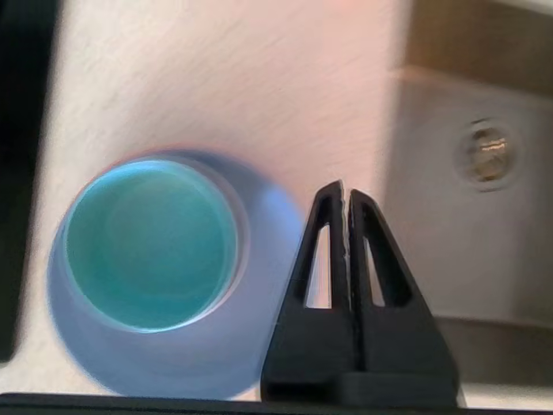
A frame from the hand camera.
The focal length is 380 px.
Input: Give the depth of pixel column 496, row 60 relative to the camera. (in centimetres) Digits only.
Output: 49.6
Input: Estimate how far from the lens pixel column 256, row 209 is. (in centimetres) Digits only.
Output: 33.2
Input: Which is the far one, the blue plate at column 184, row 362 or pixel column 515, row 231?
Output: pixel column 515, row 231
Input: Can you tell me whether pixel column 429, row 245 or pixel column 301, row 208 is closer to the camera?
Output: pixel column 301, row 208
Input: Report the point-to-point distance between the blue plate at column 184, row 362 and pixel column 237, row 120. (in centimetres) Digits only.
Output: 21.7
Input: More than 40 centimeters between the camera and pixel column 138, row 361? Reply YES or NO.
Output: NO.
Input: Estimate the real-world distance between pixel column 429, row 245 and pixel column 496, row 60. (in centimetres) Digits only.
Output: 28.5
